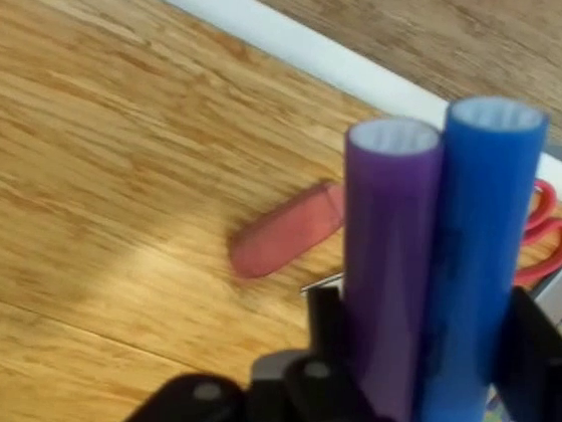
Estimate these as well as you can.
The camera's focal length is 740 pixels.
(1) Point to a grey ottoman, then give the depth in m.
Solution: No grey ottoman in this image
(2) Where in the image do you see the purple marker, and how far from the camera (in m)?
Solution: 388,232, 0.137 meters
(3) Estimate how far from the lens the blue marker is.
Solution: 0.135 meters
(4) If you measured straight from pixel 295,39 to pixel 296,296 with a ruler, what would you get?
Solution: 0.111 meters
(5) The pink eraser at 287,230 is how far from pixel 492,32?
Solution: 0.900 meters
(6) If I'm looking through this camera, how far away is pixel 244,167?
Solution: 0.314 meters
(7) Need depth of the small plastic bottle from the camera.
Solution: Not in the image
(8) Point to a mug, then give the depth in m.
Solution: Not visible
